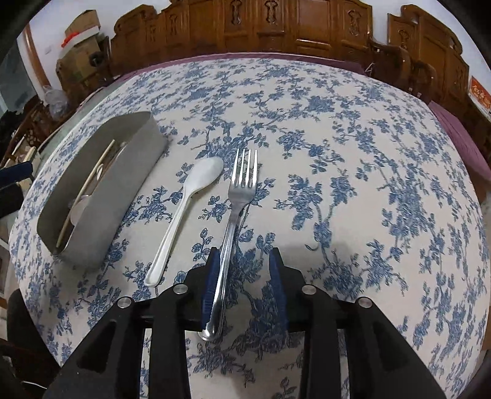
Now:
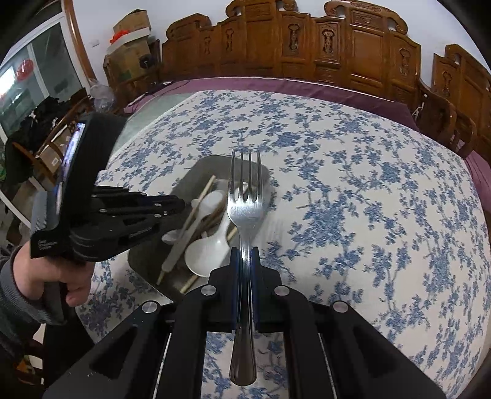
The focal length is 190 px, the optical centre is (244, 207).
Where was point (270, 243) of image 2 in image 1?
[156, 190]
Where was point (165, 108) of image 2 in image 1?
[104, 97]
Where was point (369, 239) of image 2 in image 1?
[282, 169]
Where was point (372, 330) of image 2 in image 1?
on the gripper
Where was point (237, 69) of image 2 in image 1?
[182, 52]
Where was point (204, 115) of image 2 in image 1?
[132, 93]
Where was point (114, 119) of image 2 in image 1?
moved
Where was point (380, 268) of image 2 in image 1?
[302, 204]
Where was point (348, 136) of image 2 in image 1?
[270, 80]
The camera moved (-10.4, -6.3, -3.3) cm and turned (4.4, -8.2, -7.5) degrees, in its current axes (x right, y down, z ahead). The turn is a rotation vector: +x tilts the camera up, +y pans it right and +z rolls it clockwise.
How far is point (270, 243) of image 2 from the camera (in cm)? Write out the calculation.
Match in image 1: (156, 190)
Lens distortion: too large to triangulate
Depth by eye ≈ 24.7 cm
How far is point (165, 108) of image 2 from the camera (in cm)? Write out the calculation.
Match in image 1: (104, 97)
Lens distortion: too large to triangulate
Depth by eye ≈ 63.8 cm
